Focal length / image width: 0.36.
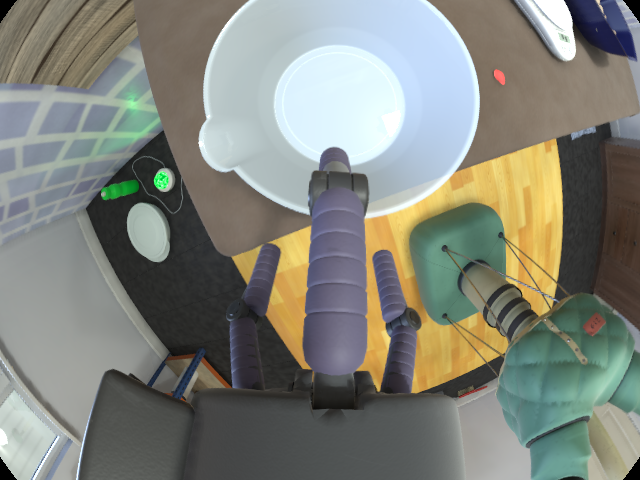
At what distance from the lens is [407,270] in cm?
106.6

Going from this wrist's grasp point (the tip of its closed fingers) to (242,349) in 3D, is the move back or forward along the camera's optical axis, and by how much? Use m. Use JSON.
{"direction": "back", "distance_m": 0.040}

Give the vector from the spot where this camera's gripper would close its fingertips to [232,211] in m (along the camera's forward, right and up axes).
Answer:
(0.124, -0.106, 0.031)

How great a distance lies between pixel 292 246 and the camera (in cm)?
104.1

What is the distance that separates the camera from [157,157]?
35.72 inches

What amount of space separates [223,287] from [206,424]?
1.219 metres

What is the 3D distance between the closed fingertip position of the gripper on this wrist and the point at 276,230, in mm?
141

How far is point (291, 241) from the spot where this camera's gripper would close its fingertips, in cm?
91.2

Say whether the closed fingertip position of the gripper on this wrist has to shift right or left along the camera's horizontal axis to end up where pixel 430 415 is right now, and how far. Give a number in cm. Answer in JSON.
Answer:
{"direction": "right", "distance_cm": 1.6}

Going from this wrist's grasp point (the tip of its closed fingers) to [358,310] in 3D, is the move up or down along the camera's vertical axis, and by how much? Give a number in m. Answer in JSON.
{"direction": "down", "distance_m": 0.016}

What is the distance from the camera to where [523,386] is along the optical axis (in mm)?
296

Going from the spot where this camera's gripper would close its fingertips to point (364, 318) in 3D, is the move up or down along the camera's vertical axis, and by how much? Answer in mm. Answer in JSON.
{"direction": "down", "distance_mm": 18}

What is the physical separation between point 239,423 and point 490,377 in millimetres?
2371

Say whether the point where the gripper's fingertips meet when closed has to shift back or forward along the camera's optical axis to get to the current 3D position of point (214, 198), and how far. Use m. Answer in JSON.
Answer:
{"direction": "forward", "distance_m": 0.119}

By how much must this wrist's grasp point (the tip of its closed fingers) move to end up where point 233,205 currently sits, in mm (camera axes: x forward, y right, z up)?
(121, -104, 37)

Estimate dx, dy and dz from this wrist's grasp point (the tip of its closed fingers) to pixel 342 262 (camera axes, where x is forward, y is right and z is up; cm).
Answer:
(-8.3, 0.0, -0.7)

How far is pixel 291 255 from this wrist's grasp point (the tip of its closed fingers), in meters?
0.938

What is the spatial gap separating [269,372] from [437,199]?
1.428 m

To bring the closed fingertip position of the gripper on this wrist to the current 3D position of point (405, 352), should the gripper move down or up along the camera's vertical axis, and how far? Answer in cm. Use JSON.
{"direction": "down", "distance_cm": 5.4}

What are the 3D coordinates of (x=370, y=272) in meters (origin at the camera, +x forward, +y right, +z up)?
(1.074, 0.238, -0.153)
